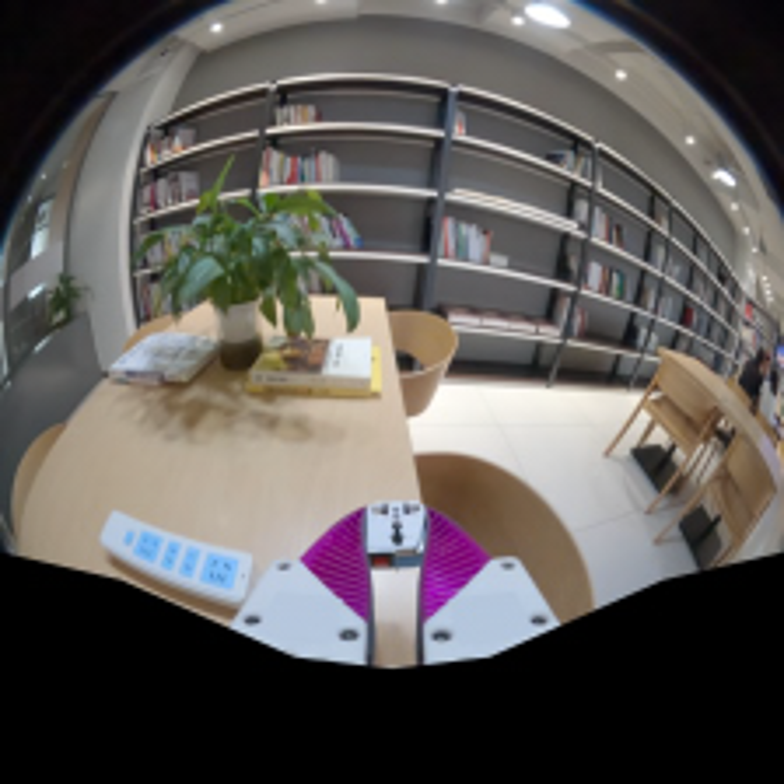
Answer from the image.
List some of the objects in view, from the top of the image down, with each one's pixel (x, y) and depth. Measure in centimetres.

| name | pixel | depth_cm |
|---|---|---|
| green potted plant | [239, 257] | 37.0 |
| white book | [463, 316] | 188.6 |
| white book | [495, 320] | 190.3 |
| wooden chair | [159, 323] | 78.4 |
| wooden chair | [425, 337] | 97.7 |
| white book | [162, 358] | 50.4 |
| white book | [344, 362] | 52.5 |
| wooden chair | [498, 509] | 41.3 |
| white power strip | [222, 575] | 19.7 |

